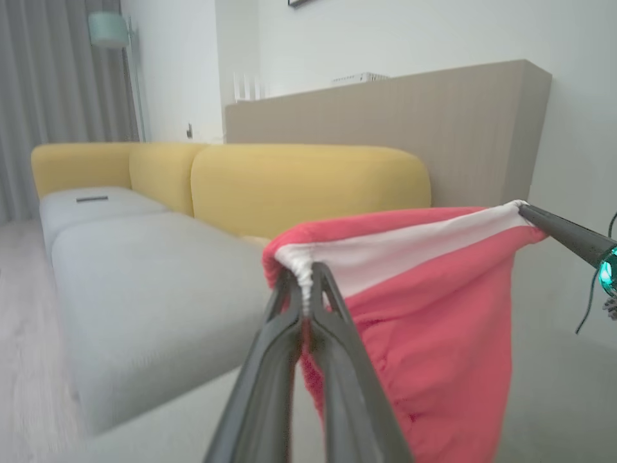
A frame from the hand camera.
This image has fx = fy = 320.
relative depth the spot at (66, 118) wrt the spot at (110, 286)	215.4 centimetres
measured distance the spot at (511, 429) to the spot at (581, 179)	87.1 centimetres
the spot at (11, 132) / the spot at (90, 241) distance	259.5 centimetres
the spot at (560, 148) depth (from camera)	92.8 centimetres
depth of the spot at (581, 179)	89.9 centimetres
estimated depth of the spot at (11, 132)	264.0 centimetres
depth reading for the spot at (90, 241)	105.8 centimetres
